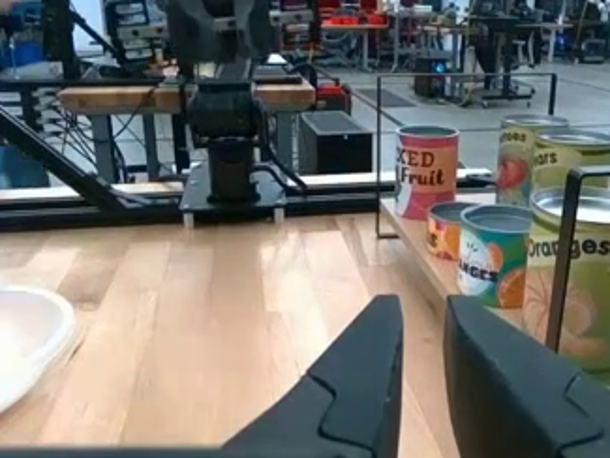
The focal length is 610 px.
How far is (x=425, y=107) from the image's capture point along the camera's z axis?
4063mm

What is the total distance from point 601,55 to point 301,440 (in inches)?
196.79

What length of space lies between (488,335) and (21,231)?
751 millimetres

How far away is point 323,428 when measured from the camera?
0.199 feet

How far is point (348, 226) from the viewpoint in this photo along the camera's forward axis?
2.389ft

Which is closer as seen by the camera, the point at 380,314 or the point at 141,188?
the point at 380,314

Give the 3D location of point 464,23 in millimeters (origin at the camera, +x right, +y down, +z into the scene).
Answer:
(1159, -1489, 4314)

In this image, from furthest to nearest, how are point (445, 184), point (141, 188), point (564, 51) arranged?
point (564, 51), point (141, 188), point (445, 184)

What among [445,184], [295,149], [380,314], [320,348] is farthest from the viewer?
[295,149]

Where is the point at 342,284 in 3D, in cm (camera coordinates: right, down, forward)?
(3.7, 5.2, 57.6)

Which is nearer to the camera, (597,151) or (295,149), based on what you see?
(597,151)

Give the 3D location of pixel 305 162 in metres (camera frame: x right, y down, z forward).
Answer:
(0.007, -0.273, 2.524)

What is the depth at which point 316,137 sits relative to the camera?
2477 millimetres

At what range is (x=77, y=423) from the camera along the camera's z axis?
0.399m

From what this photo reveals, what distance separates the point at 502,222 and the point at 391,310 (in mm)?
367

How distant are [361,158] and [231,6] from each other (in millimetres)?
2050

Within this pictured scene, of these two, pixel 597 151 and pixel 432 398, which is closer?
pixel 432 398

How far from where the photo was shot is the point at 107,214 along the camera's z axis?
0.760 meters

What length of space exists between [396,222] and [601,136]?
0.678 feet

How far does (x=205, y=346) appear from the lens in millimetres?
480

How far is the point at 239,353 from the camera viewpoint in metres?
0.469

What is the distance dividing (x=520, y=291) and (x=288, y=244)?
1.024 ft

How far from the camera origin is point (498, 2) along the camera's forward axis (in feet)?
14.116
